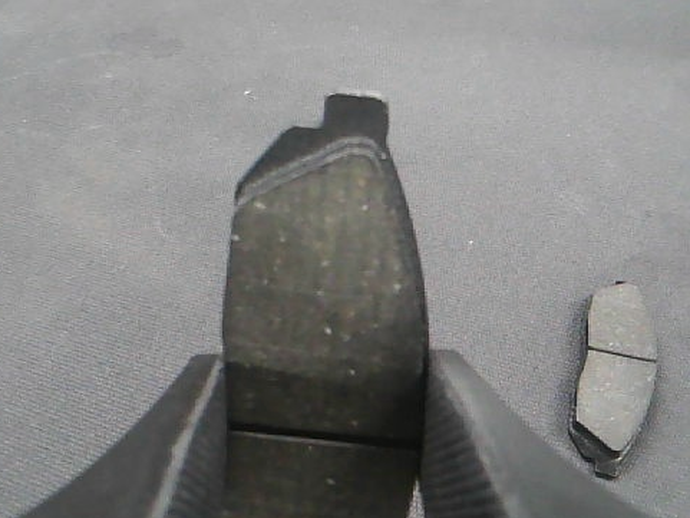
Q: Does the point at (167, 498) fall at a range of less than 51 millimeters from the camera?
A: No.
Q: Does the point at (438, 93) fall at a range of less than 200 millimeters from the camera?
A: No.
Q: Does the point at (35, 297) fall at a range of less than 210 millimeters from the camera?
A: No.
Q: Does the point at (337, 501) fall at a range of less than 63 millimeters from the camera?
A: No.
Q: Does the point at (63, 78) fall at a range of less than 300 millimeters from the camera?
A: No.
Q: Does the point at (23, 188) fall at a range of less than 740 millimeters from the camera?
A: Yes.
